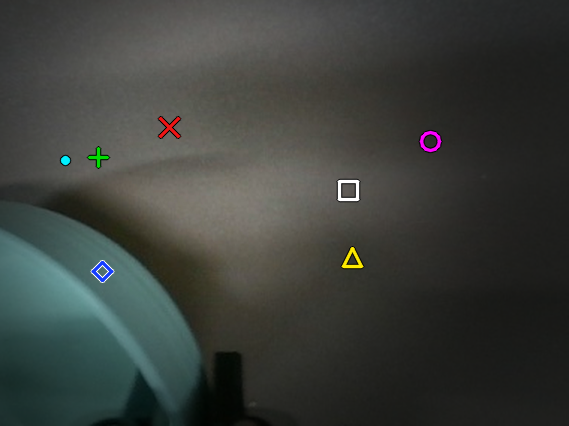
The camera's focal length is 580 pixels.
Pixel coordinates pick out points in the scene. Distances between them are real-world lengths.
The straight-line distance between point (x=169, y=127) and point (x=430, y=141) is 7.0 cm.
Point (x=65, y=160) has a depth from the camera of 17.2 cm.
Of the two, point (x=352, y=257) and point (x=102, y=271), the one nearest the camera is point (x=102, y=271).
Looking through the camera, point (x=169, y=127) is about 16.0 cm away.
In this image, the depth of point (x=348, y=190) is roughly 15.5 cm.
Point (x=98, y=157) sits 16.9 cm from the camera.
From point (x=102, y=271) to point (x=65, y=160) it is 5.3 cm.
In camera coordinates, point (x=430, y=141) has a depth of 14.6 cm.
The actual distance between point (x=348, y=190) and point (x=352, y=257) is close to 1.9 cm.
